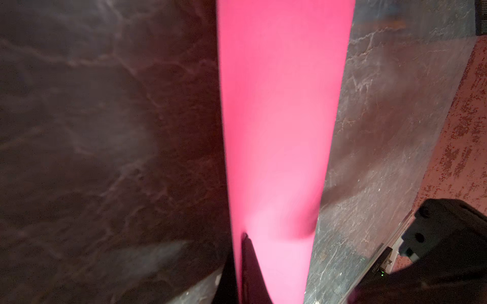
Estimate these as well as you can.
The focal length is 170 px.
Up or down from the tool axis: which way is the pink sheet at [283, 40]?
up
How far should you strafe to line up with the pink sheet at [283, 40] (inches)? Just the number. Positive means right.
0.7
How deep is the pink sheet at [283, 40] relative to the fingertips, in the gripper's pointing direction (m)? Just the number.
0.024
